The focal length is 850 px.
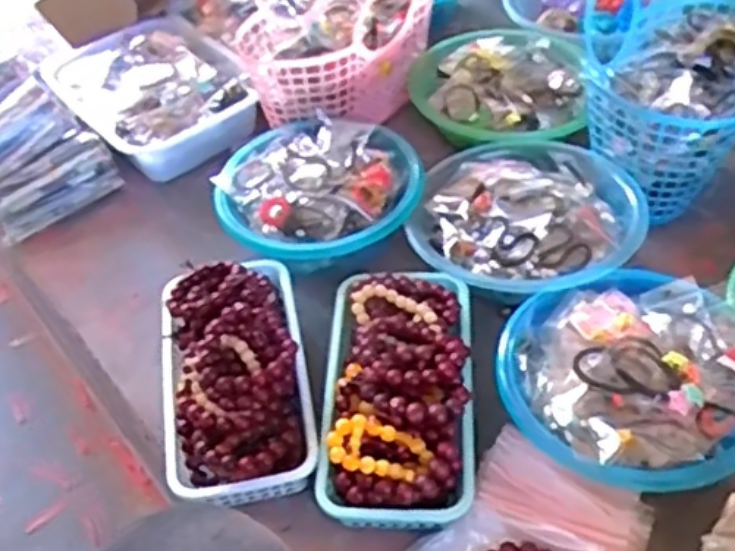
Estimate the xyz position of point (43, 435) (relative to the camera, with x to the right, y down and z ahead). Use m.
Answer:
(-0.400, 0.198, 1.049)

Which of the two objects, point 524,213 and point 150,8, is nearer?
point 524,213

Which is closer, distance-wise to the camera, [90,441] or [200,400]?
[200,400]

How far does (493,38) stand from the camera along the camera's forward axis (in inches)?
43.12

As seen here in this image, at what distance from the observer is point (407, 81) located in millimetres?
1066

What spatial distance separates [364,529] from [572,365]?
228mm

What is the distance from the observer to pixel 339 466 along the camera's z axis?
0.697 m

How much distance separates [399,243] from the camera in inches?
34.48

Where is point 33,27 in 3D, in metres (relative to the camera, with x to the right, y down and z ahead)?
(-0.522, -0.388, 1.328)

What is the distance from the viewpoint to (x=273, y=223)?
2.934 ft

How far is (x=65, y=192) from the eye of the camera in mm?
1045

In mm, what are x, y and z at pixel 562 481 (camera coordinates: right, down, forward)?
(153, 162, 668)

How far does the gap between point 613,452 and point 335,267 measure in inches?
14.10

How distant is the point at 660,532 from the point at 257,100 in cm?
66.9

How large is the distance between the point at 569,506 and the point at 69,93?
0.865 metres

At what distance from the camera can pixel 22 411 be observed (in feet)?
3.564

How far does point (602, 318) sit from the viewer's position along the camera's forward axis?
76.8 centimetres

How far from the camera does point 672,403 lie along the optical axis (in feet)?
2.222

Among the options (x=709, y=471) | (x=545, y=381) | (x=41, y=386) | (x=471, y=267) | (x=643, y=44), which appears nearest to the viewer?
(x=709, y=471)

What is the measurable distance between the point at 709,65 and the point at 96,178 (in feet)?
2.355

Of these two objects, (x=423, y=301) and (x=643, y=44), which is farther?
(x=643, y=44)

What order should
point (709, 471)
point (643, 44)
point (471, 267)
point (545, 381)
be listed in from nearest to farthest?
point (709, 471)
point (545, 381)
point (471, 267)
point (643, 44)

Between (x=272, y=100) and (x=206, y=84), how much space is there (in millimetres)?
129
